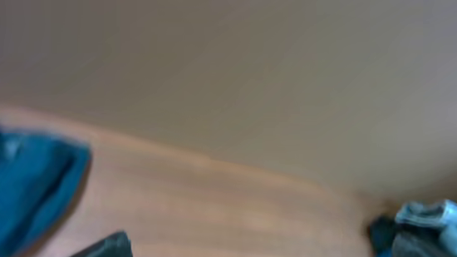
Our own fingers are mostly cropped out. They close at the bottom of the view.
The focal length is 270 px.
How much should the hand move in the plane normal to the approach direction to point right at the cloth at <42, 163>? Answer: left 31.3 centimeters, then down 11.1 centimeters
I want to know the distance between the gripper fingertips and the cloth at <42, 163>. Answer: 42.1 centimeters
